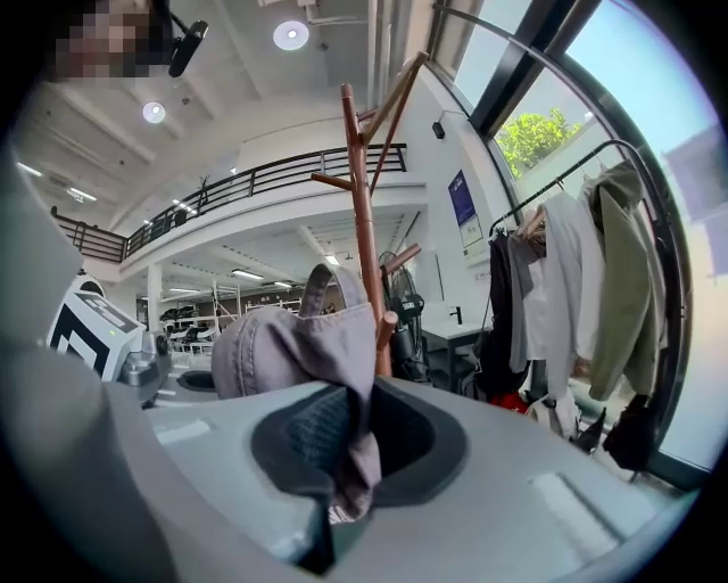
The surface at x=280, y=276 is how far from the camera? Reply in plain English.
As far as I can tell, the surface at x=280, y=276 is 4.08 meters from the camera.
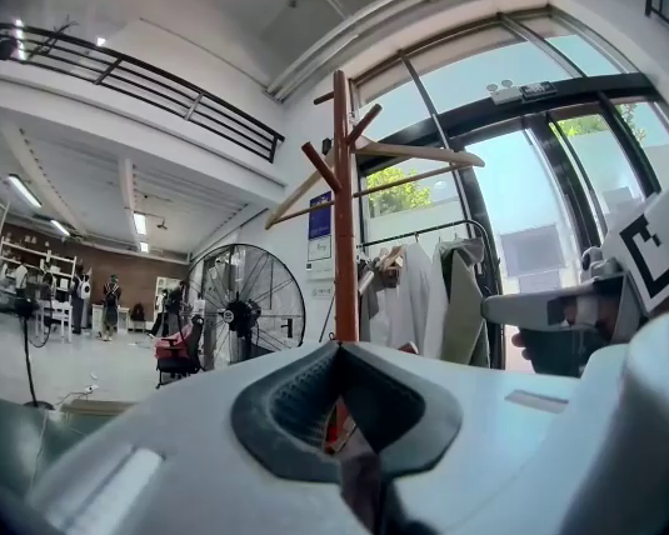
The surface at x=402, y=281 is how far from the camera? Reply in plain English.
As far as I can tell, the surface at x=402, y=281 is 0.90 meters from the camera.
